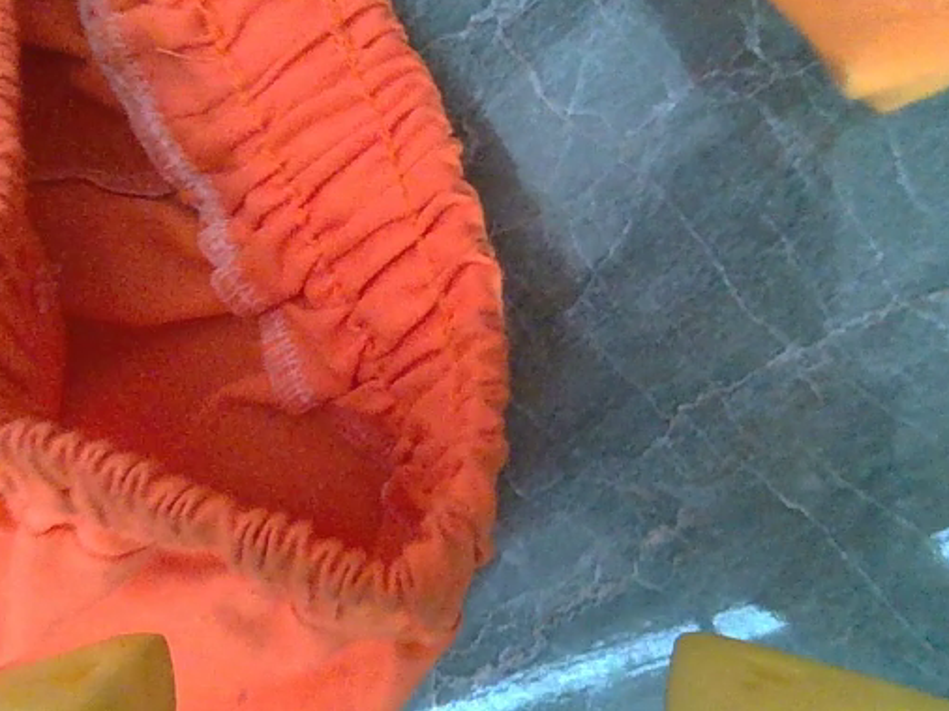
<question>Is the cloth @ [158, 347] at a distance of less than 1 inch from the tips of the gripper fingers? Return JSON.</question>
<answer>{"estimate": false}</answer>
